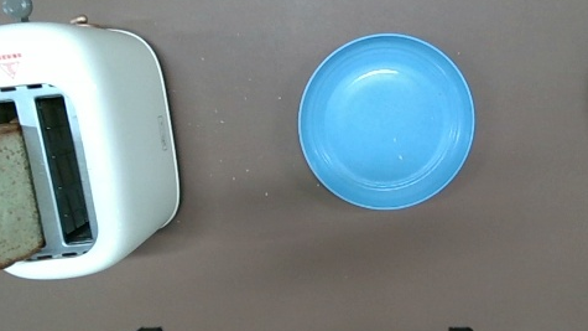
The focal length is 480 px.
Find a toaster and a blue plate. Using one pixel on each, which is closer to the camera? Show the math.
Toaster: at (82, 87), depth ≈ 39.3 cm
Blue plate: at (388, 107), depth ≈ 55.4 cm
Compare the depths: 39.3 < 55.4
Closer to the camera: toaster
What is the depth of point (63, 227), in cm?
41.7
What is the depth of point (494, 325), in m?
0.610
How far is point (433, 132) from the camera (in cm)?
55.8
